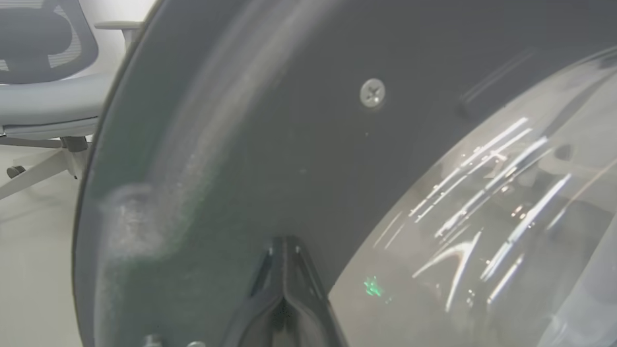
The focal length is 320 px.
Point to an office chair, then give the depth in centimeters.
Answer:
[22,69], 106.7 centimeters

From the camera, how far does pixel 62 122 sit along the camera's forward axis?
0.898 metres

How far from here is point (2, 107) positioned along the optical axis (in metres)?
0.797

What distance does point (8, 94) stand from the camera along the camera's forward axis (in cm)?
81.7

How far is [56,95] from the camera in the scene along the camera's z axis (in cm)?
88.6

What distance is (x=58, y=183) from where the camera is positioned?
113.2 centimetres

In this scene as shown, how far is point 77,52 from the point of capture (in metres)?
1.171

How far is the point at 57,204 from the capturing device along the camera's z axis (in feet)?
3.366
